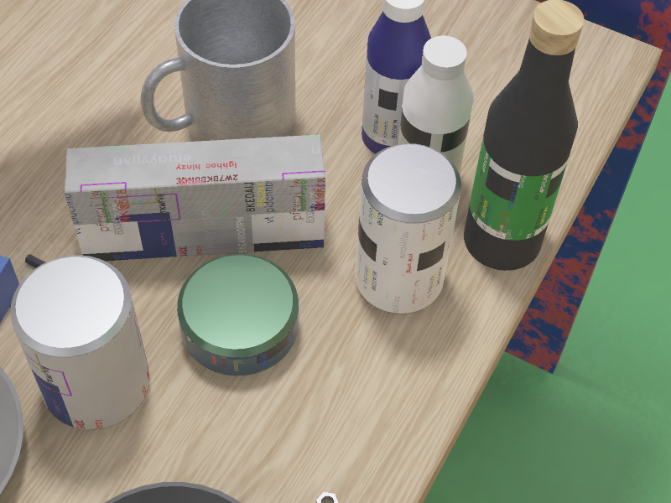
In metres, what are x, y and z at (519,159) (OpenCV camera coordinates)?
(0.121, -0.060, 0.744)

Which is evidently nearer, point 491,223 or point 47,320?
point 47,320

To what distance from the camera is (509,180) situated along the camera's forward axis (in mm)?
764

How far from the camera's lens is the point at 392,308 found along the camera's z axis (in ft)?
2.679

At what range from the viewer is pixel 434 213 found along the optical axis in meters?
0.730

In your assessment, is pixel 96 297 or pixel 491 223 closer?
pixel 96 297

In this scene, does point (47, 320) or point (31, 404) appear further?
point (31, 404)

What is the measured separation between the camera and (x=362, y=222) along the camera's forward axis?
2.510 ft

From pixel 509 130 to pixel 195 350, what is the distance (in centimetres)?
26.1

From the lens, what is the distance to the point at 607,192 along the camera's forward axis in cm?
119.4

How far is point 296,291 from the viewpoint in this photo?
31.46 inches

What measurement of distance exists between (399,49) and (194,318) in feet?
0.792

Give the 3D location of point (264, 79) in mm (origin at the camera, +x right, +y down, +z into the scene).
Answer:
(-52, -127, 832)

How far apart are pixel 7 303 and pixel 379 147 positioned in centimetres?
31.0

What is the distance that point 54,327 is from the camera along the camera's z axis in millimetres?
687

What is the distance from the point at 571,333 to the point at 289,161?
0.856 m

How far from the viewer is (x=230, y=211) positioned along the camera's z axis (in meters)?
0.809
